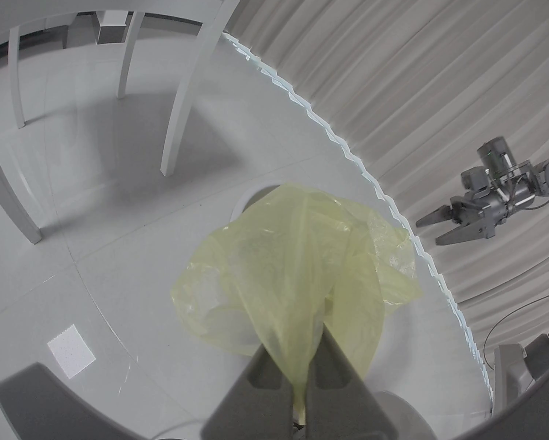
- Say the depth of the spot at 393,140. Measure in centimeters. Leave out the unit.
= 106.0
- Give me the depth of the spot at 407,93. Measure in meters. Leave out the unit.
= 0.881
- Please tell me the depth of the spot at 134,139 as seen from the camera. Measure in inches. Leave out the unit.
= 17.1
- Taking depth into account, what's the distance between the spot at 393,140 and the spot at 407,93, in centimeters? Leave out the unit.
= 32.6
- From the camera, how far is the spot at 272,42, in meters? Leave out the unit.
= 1.180
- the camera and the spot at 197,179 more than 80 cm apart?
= nope
